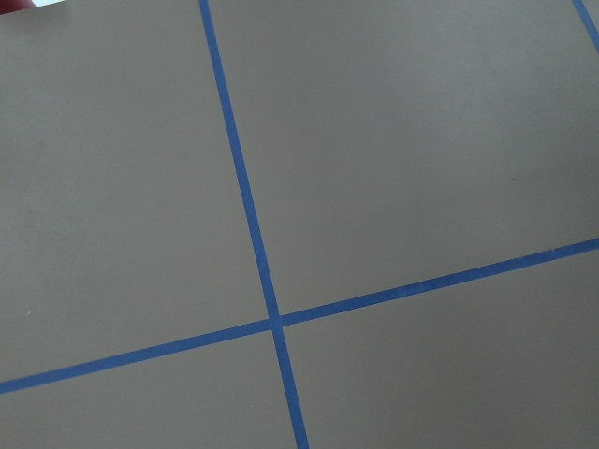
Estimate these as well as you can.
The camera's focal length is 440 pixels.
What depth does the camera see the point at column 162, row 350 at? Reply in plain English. It's roughly 39.2 centimetres from the lens.
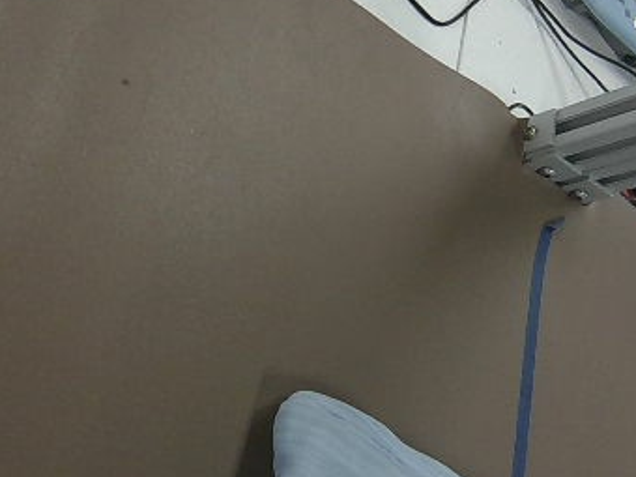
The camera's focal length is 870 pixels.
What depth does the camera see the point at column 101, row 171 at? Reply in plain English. It's roughly 35.3 centimetres from the lens.
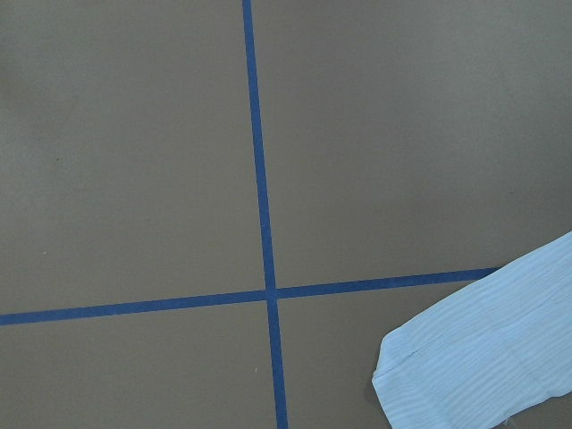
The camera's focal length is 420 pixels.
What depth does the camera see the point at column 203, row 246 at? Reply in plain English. It's roughly 41.5 centimetres from the lens.
